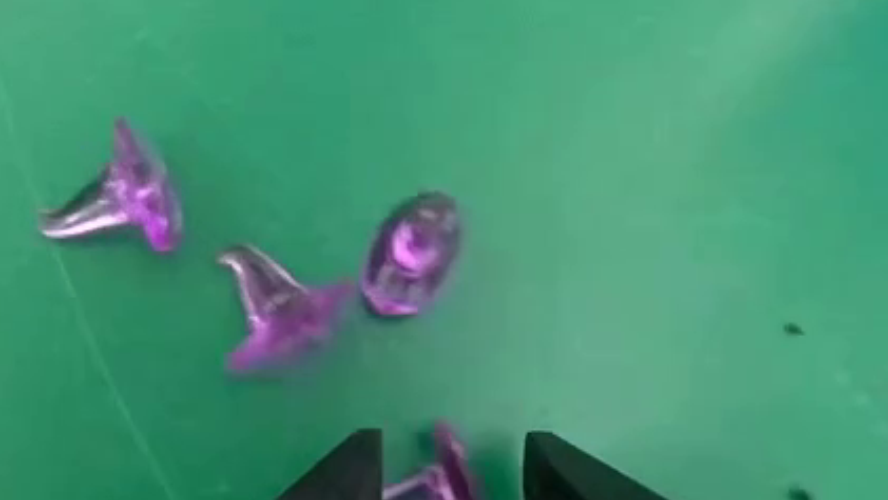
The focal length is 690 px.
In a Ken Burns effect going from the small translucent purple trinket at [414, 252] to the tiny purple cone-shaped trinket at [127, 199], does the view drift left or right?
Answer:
Left.
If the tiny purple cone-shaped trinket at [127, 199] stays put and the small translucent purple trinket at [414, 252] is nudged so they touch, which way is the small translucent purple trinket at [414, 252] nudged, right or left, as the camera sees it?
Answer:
Left.
